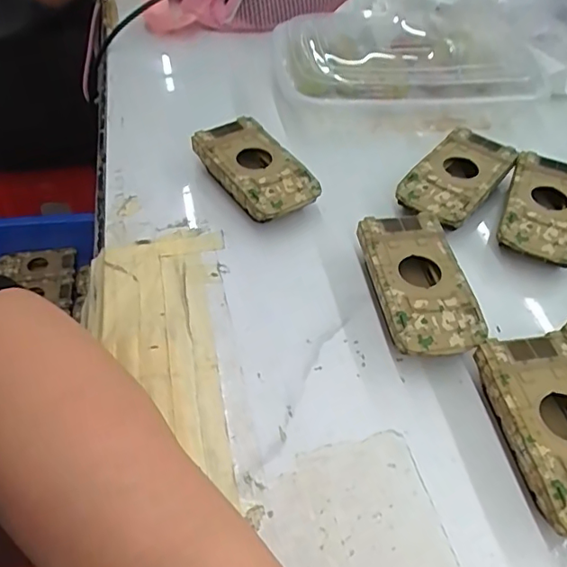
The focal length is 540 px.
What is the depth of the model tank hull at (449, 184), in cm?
37.7
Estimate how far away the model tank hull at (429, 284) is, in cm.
31.2
